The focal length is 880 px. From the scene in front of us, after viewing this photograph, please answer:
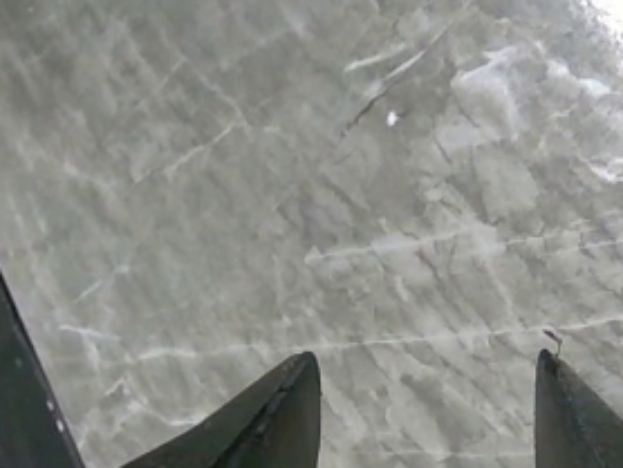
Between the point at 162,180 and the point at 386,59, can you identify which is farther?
the point at 162,180

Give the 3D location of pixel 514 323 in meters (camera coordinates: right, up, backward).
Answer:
(0.054, -0.024, -0.231)

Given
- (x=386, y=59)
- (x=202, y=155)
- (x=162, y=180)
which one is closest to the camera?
(x=386, y=59)

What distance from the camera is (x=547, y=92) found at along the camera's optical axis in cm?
21.4

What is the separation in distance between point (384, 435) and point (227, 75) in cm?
13.0

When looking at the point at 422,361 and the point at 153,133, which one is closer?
the point at 422,361

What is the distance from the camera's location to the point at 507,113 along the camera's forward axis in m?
0.224

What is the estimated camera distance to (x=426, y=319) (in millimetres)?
254

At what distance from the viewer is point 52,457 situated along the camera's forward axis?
0.441 m

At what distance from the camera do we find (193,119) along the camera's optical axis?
323 mm

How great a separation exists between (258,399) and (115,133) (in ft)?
0.839

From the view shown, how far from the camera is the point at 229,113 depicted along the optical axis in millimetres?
307

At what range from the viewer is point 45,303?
1.401 ft

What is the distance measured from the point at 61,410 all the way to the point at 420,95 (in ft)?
0.875

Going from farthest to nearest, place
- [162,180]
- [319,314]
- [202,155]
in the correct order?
[162,180] → [202,155] → [319,314]

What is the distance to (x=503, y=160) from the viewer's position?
0.227 metres

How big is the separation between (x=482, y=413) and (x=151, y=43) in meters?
0.183

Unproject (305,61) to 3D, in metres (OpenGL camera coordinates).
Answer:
(-0.001, 0.053, -0.276)

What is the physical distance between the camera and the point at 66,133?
0.389 m

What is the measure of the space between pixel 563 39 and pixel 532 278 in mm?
61

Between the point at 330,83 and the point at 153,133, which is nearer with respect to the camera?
the point at 330,83

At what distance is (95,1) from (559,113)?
213 mm

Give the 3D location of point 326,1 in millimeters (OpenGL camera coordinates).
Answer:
(5, 69, -267)
